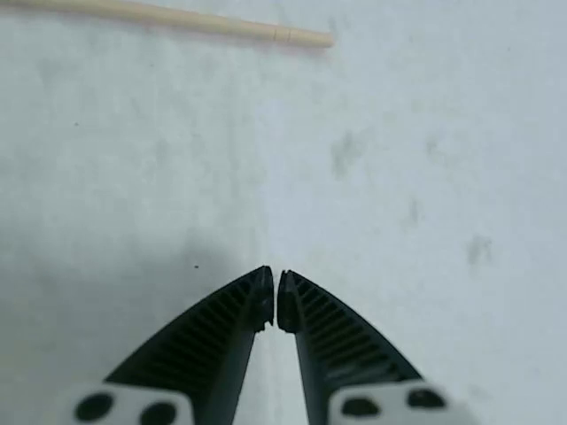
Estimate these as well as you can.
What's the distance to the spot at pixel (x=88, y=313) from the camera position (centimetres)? Estimated at 13cm.
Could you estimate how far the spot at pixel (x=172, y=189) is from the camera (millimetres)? The spot at pixel (x=172, y=189) sits about 142mm away.
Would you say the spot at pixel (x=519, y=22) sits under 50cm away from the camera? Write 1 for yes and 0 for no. 1
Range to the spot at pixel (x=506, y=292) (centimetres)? Close to 18cm.
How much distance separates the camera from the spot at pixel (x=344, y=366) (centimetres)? 9cm or so.
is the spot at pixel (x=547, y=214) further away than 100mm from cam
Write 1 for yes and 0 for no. 1
